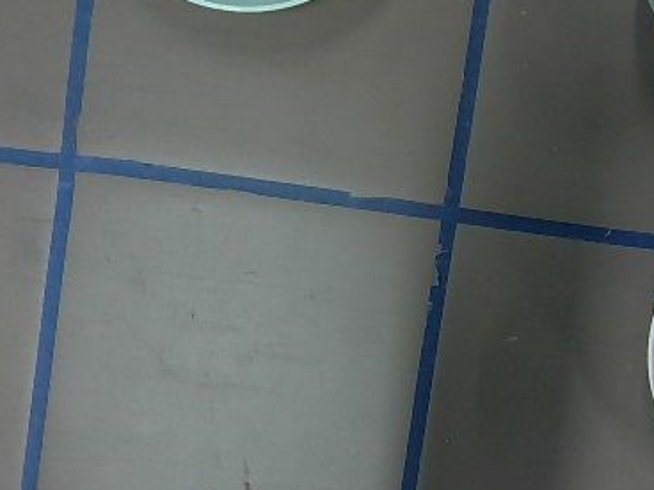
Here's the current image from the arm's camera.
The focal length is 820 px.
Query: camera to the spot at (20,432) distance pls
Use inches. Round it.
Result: ~22 inches
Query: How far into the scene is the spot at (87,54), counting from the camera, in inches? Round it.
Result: ~21 inches
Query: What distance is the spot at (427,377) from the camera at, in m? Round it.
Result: ~0.53 meters
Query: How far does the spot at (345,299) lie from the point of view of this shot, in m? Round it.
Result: ~0.53 meters
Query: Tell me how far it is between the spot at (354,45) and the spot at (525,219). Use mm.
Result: ~154 millimeters
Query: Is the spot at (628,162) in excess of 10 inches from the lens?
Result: yes
